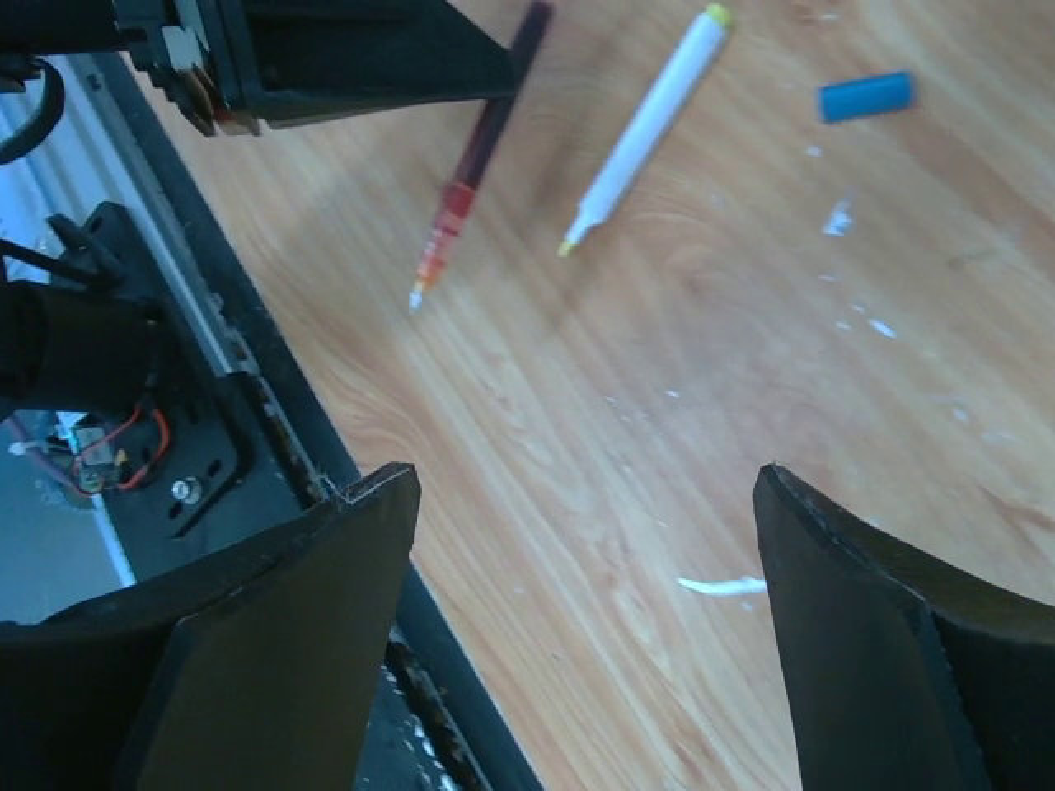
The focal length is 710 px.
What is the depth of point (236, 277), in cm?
37.8
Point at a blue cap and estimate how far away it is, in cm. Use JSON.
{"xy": [879, 94], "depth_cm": 24.3}
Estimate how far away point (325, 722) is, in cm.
10.3
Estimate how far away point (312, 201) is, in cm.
35.8
